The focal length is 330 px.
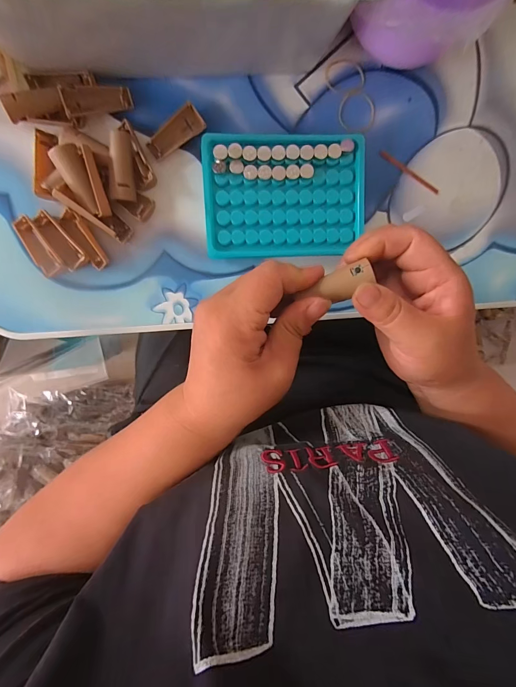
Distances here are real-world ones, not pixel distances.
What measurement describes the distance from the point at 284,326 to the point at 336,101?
0.218 m

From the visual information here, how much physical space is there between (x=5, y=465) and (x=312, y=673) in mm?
595

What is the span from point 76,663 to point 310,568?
0.365 ft

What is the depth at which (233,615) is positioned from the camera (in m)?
0.150

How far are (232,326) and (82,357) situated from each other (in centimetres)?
58.3

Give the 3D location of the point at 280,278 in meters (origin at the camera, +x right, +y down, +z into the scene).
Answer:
(0.013, -0.037, 0.184)

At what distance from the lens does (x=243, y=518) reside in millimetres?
178

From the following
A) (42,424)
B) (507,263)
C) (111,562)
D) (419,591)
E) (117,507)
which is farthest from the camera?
(42,424)

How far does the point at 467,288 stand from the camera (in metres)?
0.198

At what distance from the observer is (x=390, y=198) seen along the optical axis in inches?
11.61

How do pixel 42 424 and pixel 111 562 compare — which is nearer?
pixel 111 562

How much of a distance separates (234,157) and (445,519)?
0.927 feet

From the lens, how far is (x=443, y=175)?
296 mm

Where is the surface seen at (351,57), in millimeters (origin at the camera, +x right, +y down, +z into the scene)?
(80, -243, 276)

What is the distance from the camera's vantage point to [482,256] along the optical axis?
0.310 m

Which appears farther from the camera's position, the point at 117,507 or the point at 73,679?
the point at 117,507

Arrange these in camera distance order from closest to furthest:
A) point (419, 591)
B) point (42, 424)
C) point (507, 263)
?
point (419, 591) < point (507, 263) < point (42, 424)

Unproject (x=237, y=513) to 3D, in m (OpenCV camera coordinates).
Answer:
(-0.012, 0.094, 0.180)

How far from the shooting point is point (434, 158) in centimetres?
29.4

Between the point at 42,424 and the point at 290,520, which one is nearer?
the point at 290,520

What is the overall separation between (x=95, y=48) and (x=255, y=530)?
341 mm

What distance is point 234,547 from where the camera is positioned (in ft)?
0.549

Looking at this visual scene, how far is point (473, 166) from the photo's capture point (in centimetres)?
29.8
